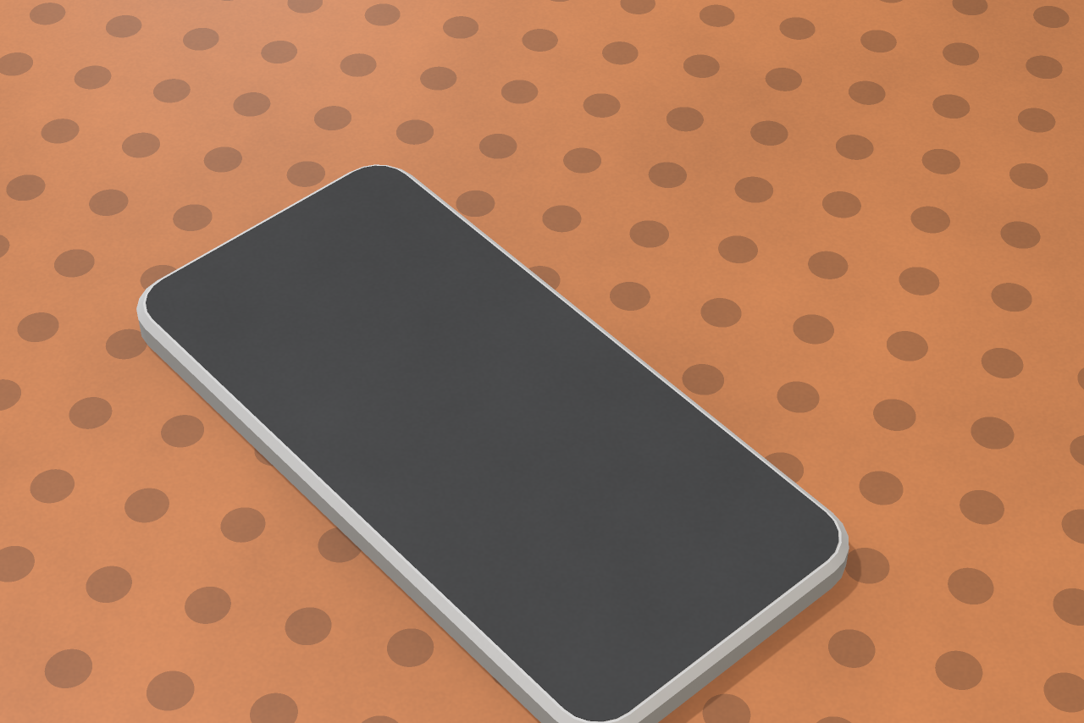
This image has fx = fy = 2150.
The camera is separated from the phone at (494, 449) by 0.41 m.
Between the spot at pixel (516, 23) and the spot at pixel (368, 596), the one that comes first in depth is the spot at pixel (368, 596).
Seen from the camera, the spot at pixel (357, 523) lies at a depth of 0.40 m.
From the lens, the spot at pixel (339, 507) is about 0.40 m away.
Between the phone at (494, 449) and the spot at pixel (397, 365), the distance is 0.03 m.
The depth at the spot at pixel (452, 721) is 0.38 m.
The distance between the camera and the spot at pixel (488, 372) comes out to 0.42 m.
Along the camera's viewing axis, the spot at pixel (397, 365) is 0.43 m out.
